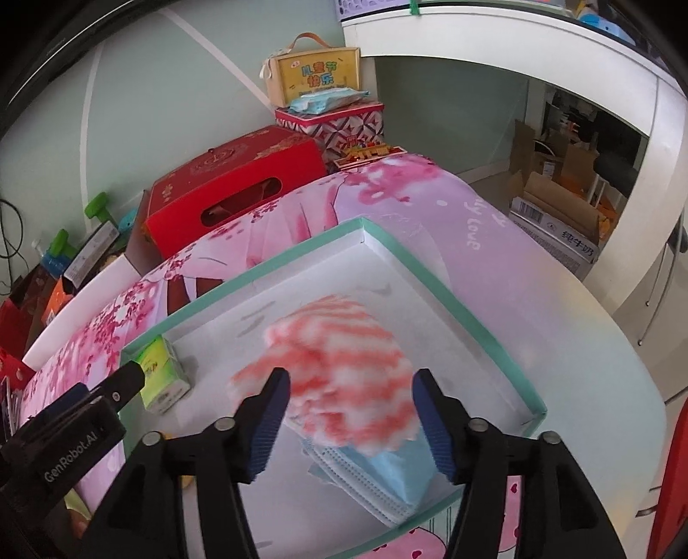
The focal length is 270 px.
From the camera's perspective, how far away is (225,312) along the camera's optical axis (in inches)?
9.49

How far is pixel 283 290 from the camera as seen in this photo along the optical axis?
0.809 ft

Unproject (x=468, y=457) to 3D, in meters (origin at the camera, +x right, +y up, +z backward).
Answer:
(0.036, -0.046, -0.064)

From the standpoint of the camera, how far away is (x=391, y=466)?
4.83 inches

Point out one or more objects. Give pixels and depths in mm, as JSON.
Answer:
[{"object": "blue face mask", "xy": [379, 482], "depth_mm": 123}, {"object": "pink-and-white fluffy cloth", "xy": [340, 374], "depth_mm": 125}, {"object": "green tissue pack", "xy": [162, 373], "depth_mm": 182}]

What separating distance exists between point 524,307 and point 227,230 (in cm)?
36.2

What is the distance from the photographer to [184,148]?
46.8 centimetres

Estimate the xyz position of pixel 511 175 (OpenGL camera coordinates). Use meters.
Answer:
(0.955, 0.753, -1.201)

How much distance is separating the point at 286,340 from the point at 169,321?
0.157 m

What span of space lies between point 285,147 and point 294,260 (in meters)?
0.286

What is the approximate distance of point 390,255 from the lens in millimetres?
241

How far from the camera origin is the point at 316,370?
131mm

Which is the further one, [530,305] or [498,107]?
[498,107]

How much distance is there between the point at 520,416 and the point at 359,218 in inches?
8.84

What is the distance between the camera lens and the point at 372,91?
1.681 ft

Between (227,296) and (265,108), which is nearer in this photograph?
(227,296)

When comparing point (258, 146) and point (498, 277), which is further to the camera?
point (258, 146)

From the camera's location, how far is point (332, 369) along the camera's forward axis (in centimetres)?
12.7
